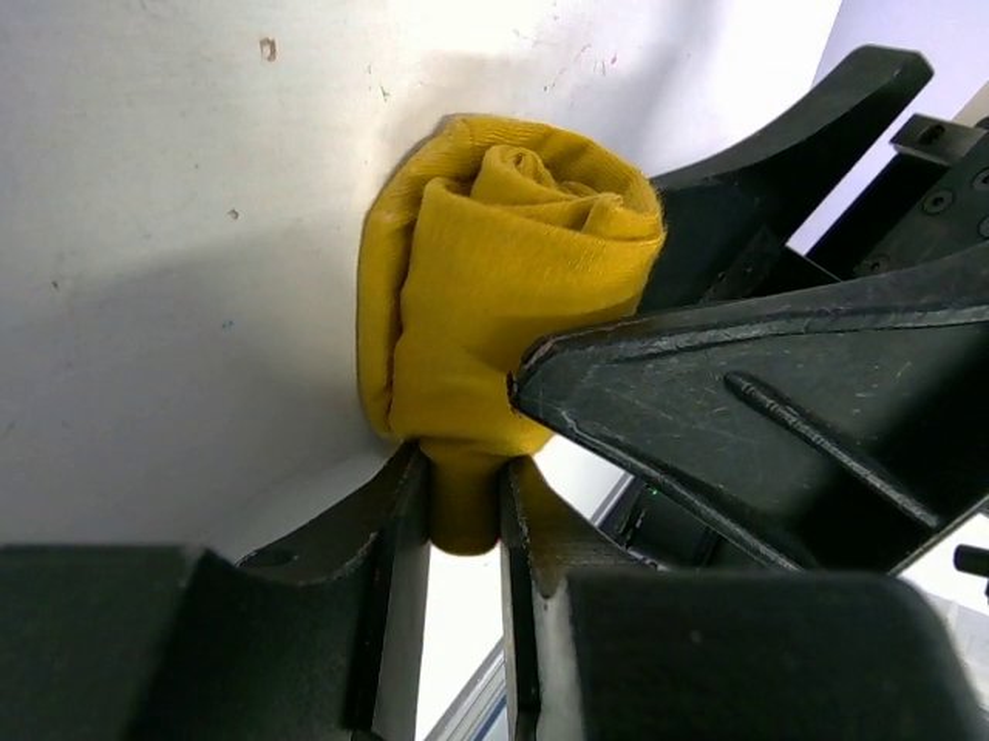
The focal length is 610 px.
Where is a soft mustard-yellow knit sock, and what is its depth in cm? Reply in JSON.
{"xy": [513, 235], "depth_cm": 10.4}
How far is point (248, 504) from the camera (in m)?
0.114
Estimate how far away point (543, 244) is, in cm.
10.4
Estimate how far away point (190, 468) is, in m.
0.098
